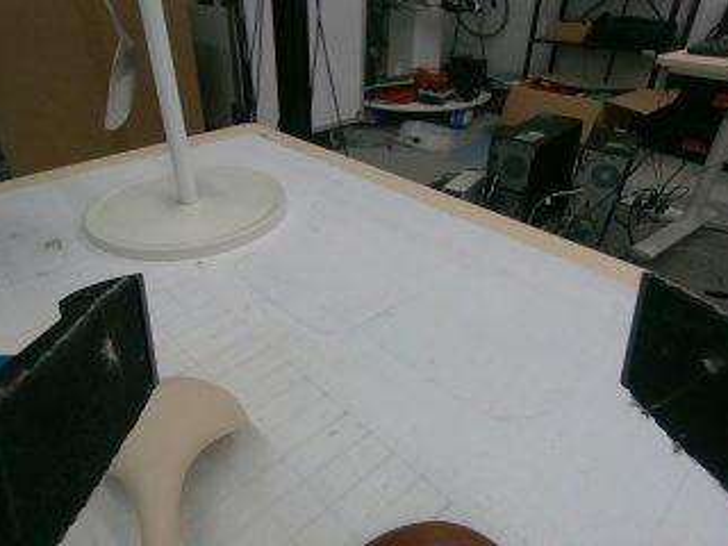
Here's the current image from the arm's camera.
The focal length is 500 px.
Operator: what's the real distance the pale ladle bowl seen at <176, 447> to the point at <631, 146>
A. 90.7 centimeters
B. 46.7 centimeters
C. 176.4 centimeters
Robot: C.
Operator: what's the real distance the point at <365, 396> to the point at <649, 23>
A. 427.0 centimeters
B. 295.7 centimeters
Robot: B.
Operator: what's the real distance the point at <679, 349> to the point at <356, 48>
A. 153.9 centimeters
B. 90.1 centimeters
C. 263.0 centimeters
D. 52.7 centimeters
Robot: C.
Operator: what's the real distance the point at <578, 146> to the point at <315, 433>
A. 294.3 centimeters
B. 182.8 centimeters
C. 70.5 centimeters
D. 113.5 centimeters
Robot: B.
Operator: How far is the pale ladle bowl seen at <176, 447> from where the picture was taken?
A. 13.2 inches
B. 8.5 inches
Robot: B.
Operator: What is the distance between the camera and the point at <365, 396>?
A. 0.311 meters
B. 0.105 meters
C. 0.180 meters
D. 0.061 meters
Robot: A.
